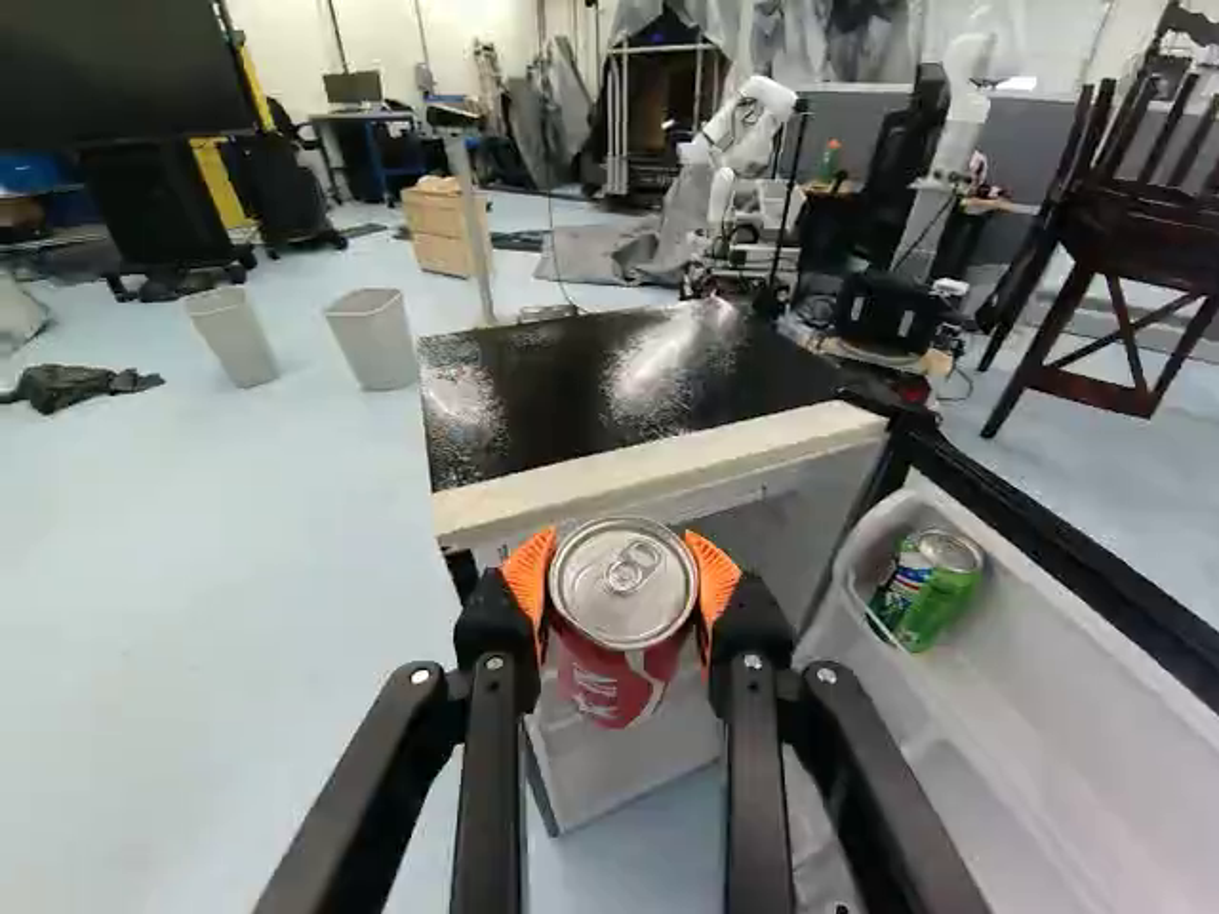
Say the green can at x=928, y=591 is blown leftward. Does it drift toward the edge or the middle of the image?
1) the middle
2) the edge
1
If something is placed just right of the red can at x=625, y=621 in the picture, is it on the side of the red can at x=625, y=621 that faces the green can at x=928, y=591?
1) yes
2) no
1
